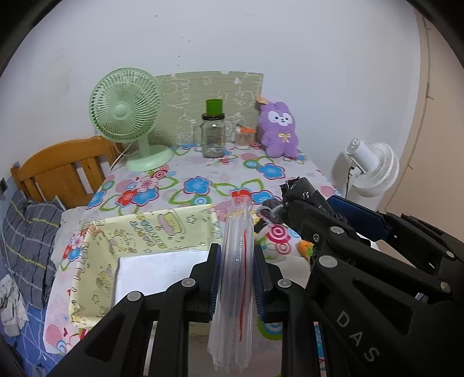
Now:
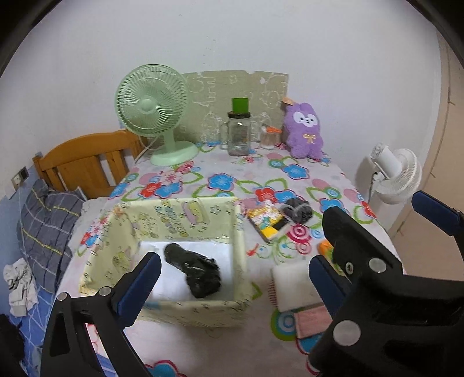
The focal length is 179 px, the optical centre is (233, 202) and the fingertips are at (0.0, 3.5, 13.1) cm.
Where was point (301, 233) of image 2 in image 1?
[280, 233]
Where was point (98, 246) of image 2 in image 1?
[80, 270]
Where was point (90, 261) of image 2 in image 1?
[75, 287]
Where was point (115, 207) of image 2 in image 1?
[91, 225]
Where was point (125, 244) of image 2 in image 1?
[105, 263]
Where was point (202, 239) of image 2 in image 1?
[180, 249]
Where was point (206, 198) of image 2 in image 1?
[180, 208]
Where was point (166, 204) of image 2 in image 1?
[141, 218]
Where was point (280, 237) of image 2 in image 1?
[259, 239]
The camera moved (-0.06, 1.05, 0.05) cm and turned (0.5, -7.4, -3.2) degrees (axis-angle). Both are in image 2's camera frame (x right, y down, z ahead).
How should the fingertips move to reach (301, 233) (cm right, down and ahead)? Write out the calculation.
In image 1: (280, 233)
Lens distortion: small
Corrected for the turn = (280, 233) rotated by (-0.5, 7.4, 3.2) degrees = (304, 239)
Parallax in y = 239 − 233 = 6 px, too small to triangulate
Estimated depth ≈ 32.1 cm
Right of the camera ≈ 12.9 cm
Down from the camera ≈ 5.9 cm
Offset = (right, down, depth) − fingertips = (12.9, 5.9, 32.1) − (0.0, 3.5, 13.1) = (12.9, 2.4, 19.0) cm
Between the fingers? no
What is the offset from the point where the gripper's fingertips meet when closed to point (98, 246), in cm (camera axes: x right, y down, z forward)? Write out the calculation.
In image 1: (80, 270)
Lens distortion: too large to triangulate
Estimated depth ≈ 18.1 cm
Right of the camera ≈ -18.0 cm
Down from the camera ≈ 5.8 cm
Offset = (right, down, depth) − fingertips = (-18.0, 5.8, 18.1) − (0.0, 3.5, 13.1) = (-18.0, 2.3, 5.0) cm
Between the fingers? no
